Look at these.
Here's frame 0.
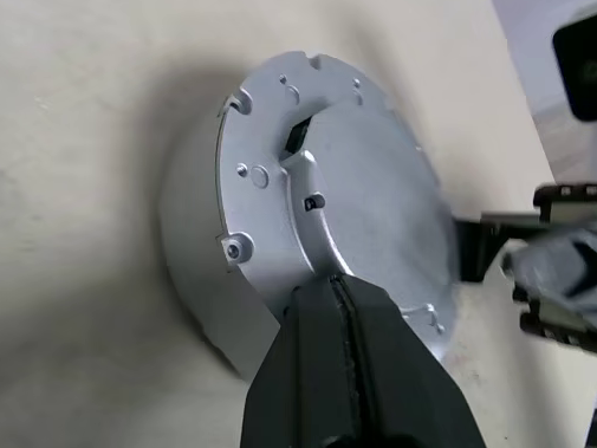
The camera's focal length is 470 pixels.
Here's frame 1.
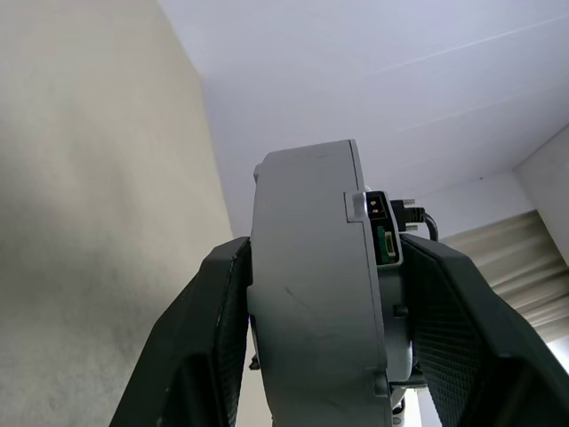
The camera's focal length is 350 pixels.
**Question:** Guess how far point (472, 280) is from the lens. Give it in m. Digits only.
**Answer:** 0.069

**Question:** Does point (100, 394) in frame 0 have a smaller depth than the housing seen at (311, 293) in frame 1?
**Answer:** No.

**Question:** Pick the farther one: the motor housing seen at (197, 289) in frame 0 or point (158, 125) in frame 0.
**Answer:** point (158, 125) in frame 0

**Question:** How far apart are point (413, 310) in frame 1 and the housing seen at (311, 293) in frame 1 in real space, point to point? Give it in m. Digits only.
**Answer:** 0.027

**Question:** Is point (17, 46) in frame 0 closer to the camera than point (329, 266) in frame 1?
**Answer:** No.

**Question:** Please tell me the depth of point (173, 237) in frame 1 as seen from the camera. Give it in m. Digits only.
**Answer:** 0.357

